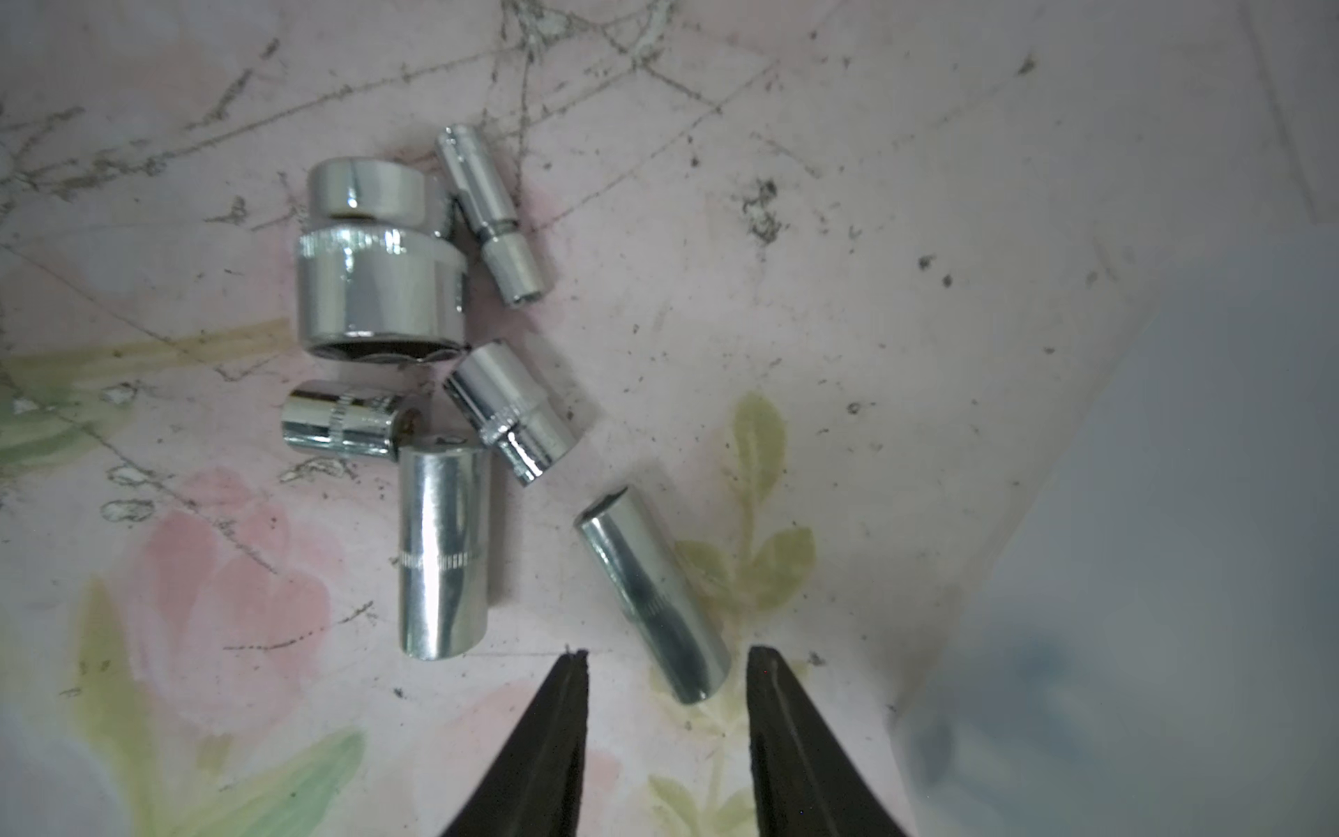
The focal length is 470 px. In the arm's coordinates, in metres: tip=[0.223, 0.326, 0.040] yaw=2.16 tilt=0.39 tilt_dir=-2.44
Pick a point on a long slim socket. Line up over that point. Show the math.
Long slim socket: at (651, 595)
Spot straight below the gripper: (668, 642)
Offset right in the picture ≈ -0.004 m
Offset up in the picture ≈ 0.011 m
Picture right, in the arm's axes = (cos(yaw), sin(yaw)) = (cos(2.16), sin(2.16)) = (-0.556, 0.831)
Picture up, in the arm's axes = (-sin(yaw), cos(yaw)) = (-0.831, -0.556)
Move = offset right × picture right + offset up × picture up = -0.004 × (-0.556, 0.831) + 0.011 × (-0.831, -0.556) = (-0.007, -0.009) m
New position = tip + move = (0.223, 0.326) + (-0.007, -0.009) = (0.216, 0.317) m
Length of the move = √((-0.007)² + (-0.009)²) = 0.011 m
Lined up already (within 0.02 m)? 0.011 < 0.02, so yes
